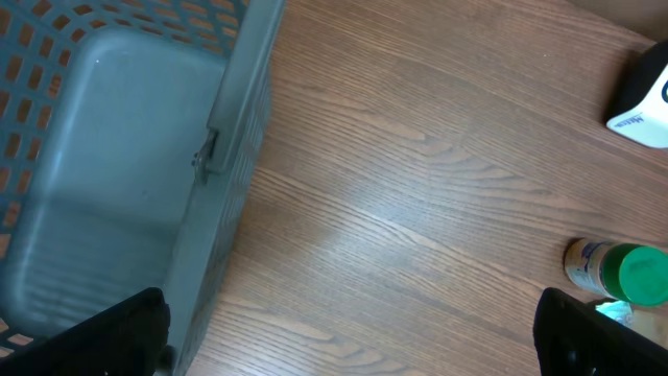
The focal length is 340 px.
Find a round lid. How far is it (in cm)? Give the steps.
Position in the image: (643, 267)
Edges: (642, 247), (642, 305)
Apparent span = 305 - 247 = 58 px
Real span ≈ 6.3 cm
Depth = focal length * real span / apparent span = 340 * 6.3 / 58 = 36.9 cm
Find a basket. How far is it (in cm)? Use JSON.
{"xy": [136, 89], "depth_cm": 40.6}
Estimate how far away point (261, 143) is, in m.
0.432
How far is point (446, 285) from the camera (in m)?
0.438
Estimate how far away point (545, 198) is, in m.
0.451
